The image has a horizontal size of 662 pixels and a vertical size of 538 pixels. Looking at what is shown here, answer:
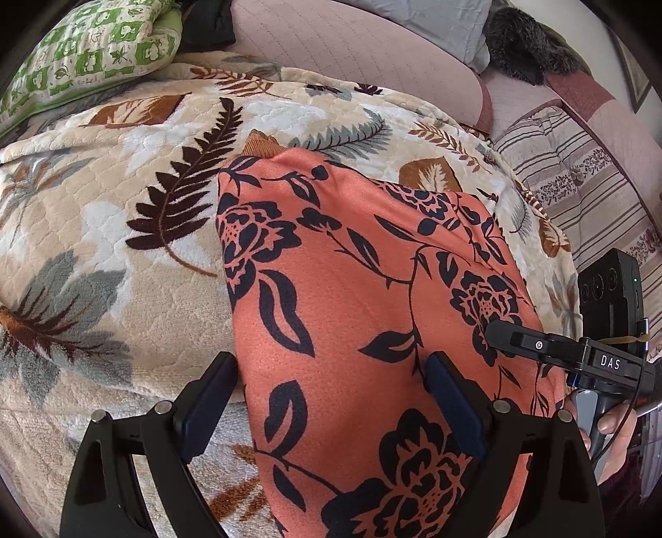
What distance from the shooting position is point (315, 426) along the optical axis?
0.077 meters

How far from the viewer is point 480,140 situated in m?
0.509

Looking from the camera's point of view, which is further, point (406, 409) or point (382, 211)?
point (382, 211)

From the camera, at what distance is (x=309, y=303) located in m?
0.096

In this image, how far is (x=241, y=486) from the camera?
9.2 cm

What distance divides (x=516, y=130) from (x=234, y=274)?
802 mm

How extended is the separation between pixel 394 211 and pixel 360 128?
20.5 cm

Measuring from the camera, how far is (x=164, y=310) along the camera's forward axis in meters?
0.123

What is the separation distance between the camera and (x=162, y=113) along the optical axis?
0.621 ft

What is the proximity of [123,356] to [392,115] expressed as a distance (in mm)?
478

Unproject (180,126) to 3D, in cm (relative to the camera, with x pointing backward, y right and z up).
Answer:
(-19.1, -15.5, 16.4)

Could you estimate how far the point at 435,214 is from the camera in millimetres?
188

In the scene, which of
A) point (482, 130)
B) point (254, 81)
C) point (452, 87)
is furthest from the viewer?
point (482, 130)

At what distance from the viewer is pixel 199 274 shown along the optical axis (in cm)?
14.1

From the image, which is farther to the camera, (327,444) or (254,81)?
(254,81)

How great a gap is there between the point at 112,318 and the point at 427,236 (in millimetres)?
214

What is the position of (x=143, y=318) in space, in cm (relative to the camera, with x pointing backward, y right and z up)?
(-11.5, -10.6, -1.9)
